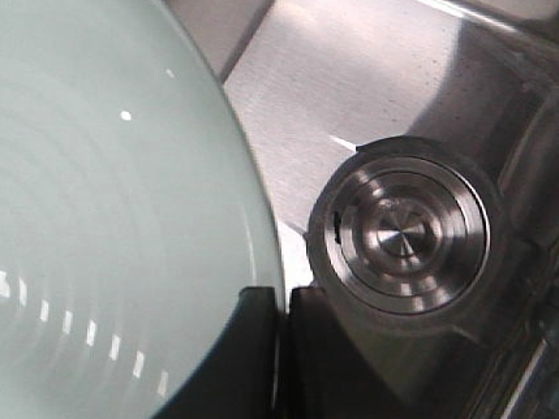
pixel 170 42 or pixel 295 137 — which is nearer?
pixel 170 42

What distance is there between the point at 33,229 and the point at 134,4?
61 mm

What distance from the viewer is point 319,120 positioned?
466mm

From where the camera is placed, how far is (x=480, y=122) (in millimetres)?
425

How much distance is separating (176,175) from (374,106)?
1.088 feet

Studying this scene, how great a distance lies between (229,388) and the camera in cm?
8.2

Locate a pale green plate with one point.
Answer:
(24, 207)

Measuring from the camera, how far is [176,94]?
140mm

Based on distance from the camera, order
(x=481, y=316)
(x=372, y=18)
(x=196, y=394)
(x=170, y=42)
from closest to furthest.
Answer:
(x=196, y=394), (x=170, y=42), (x=481, y=316), (x=372, y=18)

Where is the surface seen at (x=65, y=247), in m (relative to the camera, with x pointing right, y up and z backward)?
(-0.051, -0.009, -0.153)

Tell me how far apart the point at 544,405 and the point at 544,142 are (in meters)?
0.203

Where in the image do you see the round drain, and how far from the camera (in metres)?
(408, 228), 0.431 metres

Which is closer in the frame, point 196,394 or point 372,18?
point 196,394

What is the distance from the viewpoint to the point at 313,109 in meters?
0.469

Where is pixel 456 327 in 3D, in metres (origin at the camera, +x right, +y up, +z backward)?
(0.111, -0.074, -0.407)

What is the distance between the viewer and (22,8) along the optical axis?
0.149m

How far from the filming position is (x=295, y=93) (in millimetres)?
476

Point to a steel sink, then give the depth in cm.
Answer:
(388, 26), 46.0 cm

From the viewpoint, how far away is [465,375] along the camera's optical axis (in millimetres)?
400

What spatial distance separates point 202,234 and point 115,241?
2.3 cm
